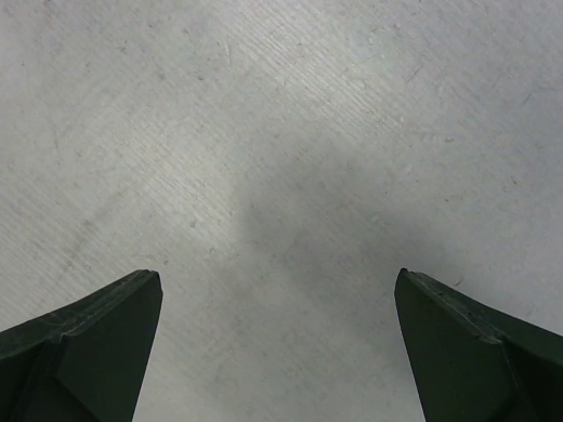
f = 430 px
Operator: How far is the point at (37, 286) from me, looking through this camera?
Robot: 241 mm.
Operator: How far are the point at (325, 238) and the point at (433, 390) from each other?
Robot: 115 mm.
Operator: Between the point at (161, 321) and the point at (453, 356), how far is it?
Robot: 176 mm.
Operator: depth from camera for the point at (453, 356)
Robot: 99 mm.
